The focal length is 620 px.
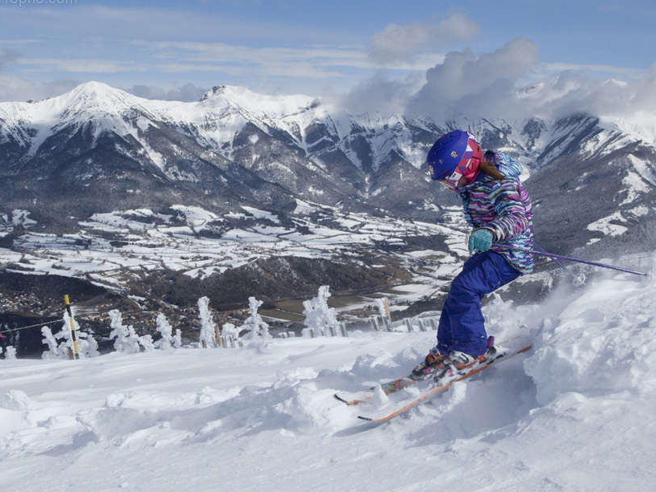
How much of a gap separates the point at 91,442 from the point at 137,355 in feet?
30.2

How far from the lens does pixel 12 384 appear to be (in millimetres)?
12866

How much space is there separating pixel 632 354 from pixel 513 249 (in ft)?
5.58

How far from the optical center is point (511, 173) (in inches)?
244

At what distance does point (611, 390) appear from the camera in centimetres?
451

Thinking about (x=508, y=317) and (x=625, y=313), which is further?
(x=508, y=317)

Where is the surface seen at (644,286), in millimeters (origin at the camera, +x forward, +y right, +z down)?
(6949, 3579, 463)

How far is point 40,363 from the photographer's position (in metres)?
16.2

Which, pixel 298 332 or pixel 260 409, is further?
pixel 298 332

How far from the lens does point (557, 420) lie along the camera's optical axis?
14.5 feet

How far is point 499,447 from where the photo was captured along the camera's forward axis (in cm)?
449

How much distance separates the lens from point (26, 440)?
8.02 meters

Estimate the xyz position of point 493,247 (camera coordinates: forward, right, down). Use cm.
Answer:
(606, 162, 2)

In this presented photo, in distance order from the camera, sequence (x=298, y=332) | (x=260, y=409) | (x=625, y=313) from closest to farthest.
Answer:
(x=625, y=313) < (x=260, y=409) < (x=298, y=332)

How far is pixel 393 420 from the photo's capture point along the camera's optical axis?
565cm

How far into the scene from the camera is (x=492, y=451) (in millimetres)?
4467

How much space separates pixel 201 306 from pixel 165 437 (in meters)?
38.6

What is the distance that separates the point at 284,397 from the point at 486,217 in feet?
9.22

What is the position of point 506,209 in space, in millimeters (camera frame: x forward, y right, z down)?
(6108, 1761, -357)

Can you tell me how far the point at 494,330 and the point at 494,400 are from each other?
117 inches

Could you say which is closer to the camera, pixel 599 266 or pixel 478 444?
pixel 478 444

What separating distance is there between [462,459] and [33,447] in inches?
224

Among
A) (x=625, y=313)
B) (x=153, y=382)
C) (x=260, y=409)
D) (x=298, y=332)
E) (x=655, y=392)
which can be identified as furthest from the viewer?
(x=298, y=332)
